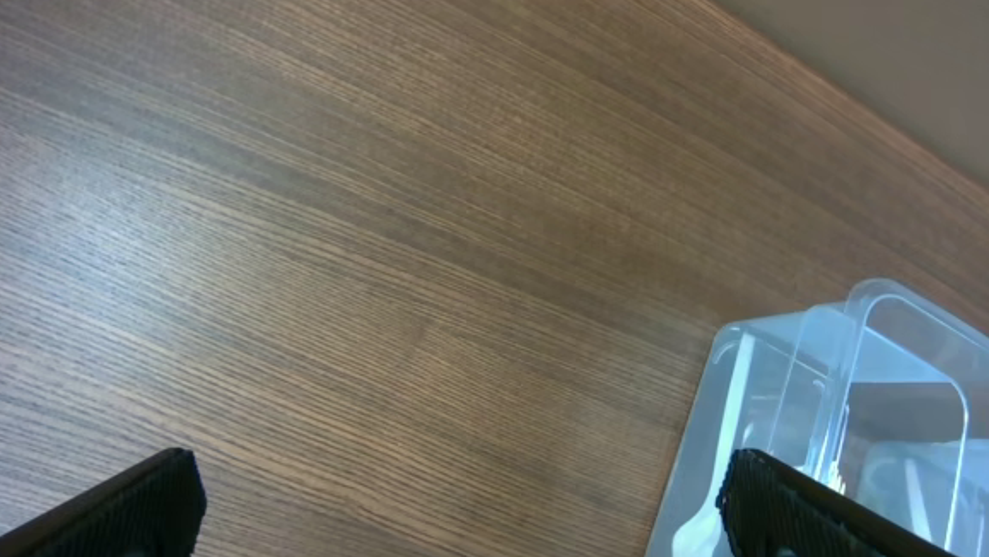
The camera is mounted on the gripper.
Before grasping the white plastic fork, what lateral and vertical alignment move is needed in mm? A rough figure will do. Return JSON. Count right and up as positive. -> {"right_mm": 129, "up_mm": -195}
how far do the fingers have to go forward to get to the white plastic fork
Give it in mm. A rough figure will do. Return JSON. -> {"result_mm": 145}
